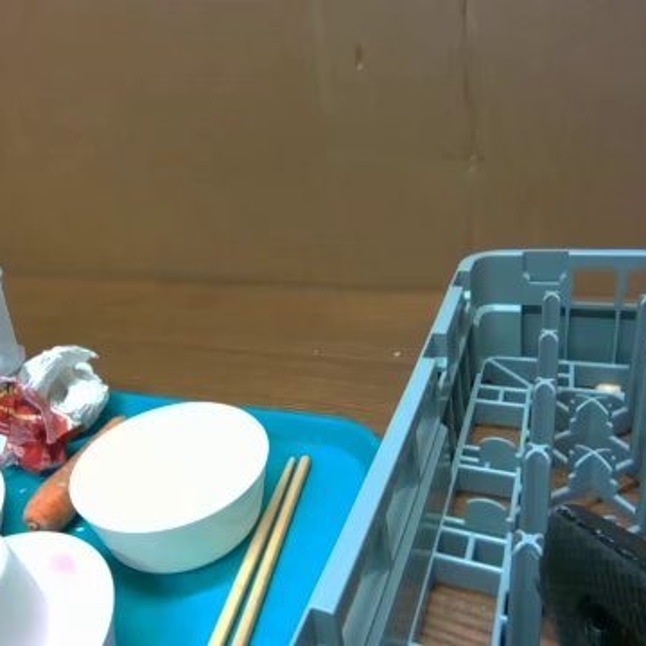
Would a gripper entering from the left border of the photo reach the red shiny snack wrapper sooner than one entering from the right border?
Yes.

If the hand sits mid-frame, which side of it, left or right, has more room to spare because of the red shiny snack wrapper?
Right.

